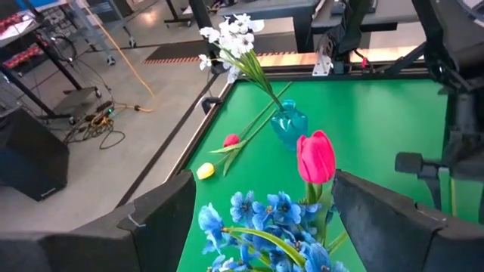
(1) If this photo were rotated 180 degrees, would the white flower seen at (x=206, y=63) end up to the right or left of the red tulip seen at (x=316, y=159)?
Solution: right
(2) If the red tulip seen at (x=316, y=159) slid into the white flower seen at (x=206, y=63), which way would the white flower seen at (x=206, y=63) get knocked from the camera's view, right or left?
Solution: left
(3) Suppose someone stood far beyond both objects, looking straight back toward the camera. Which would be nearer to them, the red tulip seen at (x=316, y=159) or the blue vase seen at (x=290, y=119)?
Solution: the blue vase
